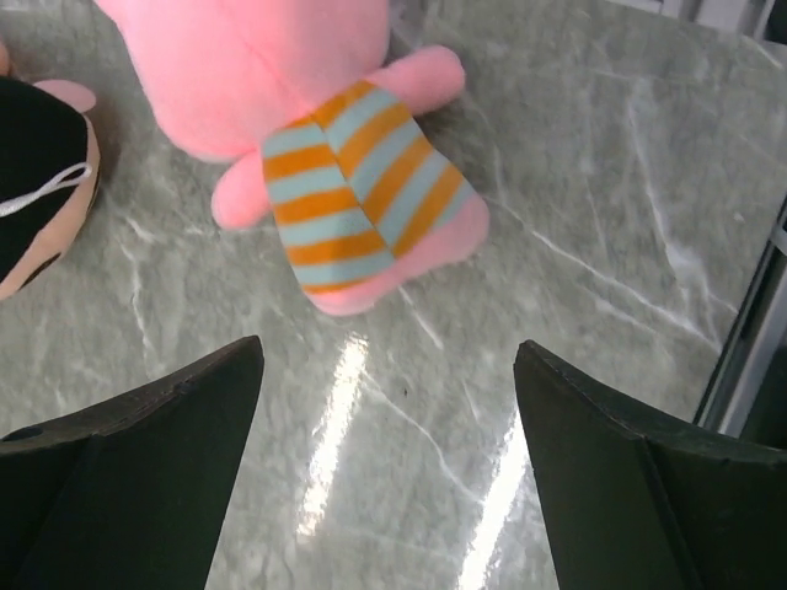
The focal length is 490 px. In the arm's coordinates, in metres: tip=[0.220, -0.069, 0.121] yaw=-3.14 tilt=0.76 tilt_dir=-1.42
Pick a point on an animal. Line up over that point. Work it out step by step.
Animal: pixel (51, 159)
Where the gripper would land: (424, 299)
Gap right in the picture: about -0.167 m
Gap up in the picture: about 0.070 m
Picture right, in the arm's axes = (cos(yaw), sin(yaw)) = (cos(-3.14), sin(-3.14)) = (-1.000, -0.002)
Picture up, in the arm's axes = (-sin(yaw), cos(yaw)) = (0.002, -1.000)
Move = gap right * picture right + gap up * picture up = -0.167 * (-1.000, -0.002) + 0.070 * (0.002, -1.000) = (0.167, -0.070) m
Target = tip + move = (0.220, -0.069) + (0.167, -0.070) = (0.387, -0.139) m
Distance to move = sqrt(0.167^2 + (-0.070)^2) = 0.181 m
Lined up before moving (within 0.02 m)? 0.181 >= 0.02, so no
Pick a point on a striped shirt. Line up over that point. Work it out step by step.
Striped shirt: pixel (362, 187)
Where the gripper would land: (424, 299)
Gap right in the picture: about -0.017 m
Gap up in the picture: about 0.053 m
Picture right, in the arm's axes = (cos(yaw), sin(yaw)) = (cos(-3.14), sin(-3.14)) = (-1.000, -0.002)
Picture up, in the arm's axes = (-sin(yaw), cos(yaw)) = (0.002, -1.000)
Move = gap right * picture right + gap up * picture up = -0.017 * (-1.000, -0.002) + 0.053 * (0.002, -1.000) = (0.017, -0.053) m
Target = tip + move = (0.220, -0.069) + (0.017, -0.053) = (0.237, -0.122) m
Distance to move = sqrt(0.017^2 + (-0.053)^2) = 0.056 m
Lined up before moving (within 0.02 m)? 0.056 >= 0.02, so no
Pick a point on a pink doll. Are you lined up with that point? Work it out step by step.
Pink doll: pixel (274, 86)
Where the gripper would land: (424, 299)
Gap right in the picture: about -0.053 m
Gap up in the picture: about 0.094 m
Picture right, in the arm's axes = (cos(yaw), sin(yaw)) = (cos(-3.14), sin(-3.14)) = (-1.000, -0.002)
Picture up, in the arm's axes = (-sin(yaw), cos(yaw)) = (0.002, -1.000)
Move = gap right * picture right + gap up * picture up = -0.053 * (-1.000, -0.002) + 0.094 * (0.002, -1.000) = (0.053, -0.094) m
Target = tip + move = (0.220, -0.069) + (0.053, -0.094) = (0.273, -0.163) m
Distance to move = sqrt(0.053^2 + (-0.094)^2) = 0.108 m
Lined up (within 0.02 m)? 0.108 >= 0.02, so no
